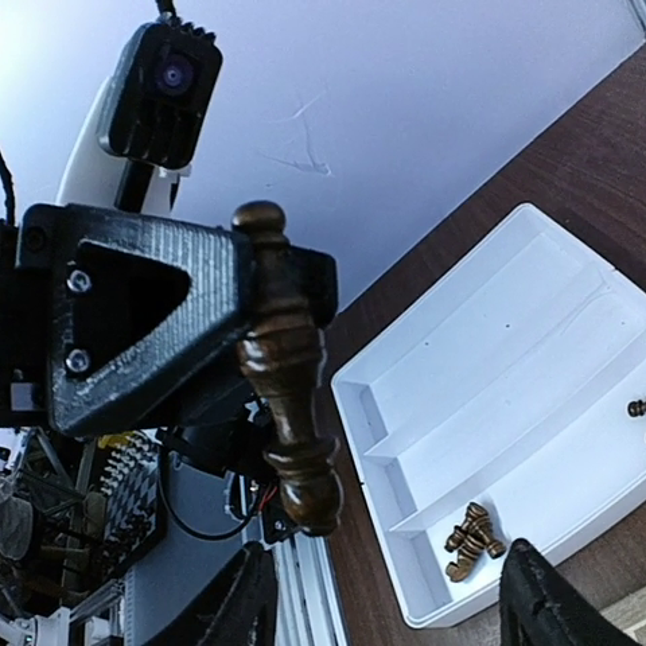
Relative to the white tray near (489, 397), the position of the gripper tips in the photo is lower.
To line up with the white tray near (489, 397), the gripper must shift right.
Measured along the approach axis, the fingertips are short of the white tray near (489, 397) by 0.256 meters.
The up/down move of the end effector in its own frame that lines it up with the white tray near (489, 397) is 0.124 meters down.
